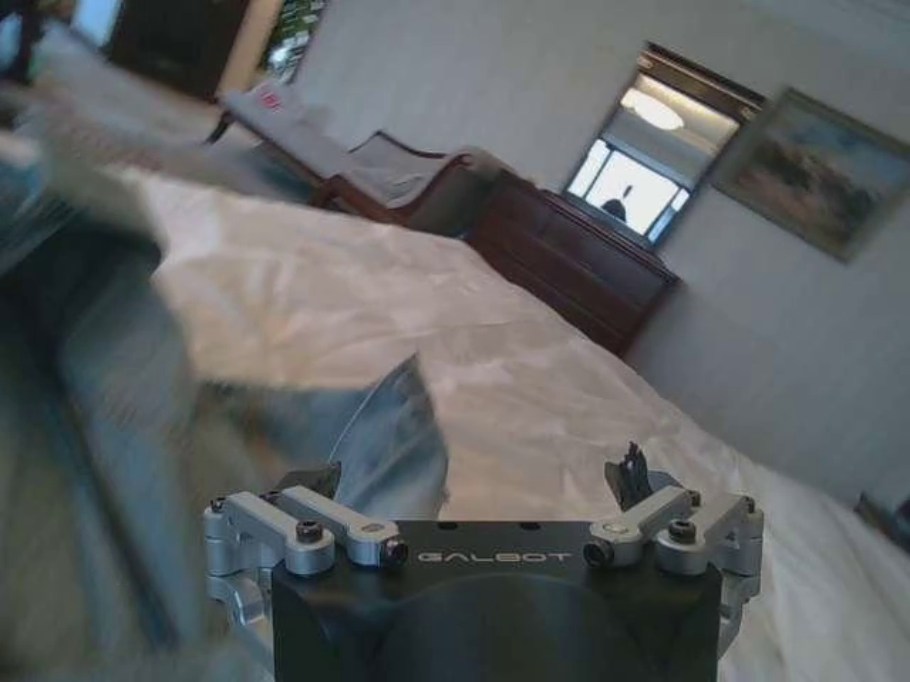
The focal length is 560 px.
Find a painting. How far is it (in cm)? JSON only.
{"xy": [811, 169], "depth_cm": 289.8}
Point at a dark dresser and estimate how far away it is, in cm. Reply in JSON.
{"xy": [605, 283], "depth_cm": 295.3}
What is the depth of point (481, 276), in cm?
147.9
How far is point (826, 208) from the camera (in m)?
2.886
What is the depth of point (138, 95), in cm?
374.6
